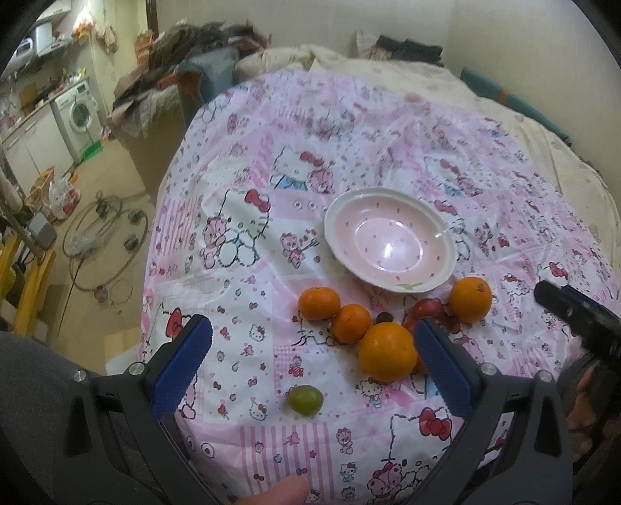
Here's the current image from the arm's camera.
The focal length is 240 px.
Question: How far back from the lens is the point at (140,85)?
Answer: It's 533 millimetres away.

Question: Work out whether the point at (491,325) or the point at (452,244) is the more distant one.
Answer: The farther one is the point at (452,244).

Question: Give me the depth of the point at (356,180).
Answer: Its depth is about 407 millimetres.

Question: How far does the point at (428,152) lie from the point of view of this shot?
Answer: Looks like 502 millimetres.

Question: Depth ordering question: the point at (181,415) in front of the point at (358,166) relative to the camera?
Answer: yes

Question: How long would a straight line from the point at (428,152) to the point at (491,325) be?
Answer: Close to 426 millimetres.

